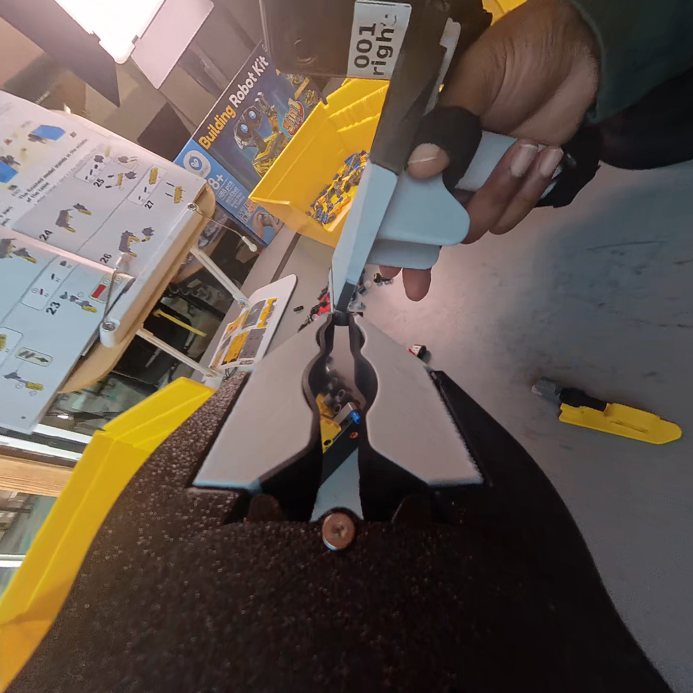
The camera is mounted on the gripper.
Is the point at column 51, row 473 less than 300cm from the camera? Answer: yes
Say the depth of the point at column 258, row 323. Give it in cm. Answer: 45.6cm
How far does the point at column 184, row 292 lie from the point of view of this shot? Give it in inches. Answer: 70.7in
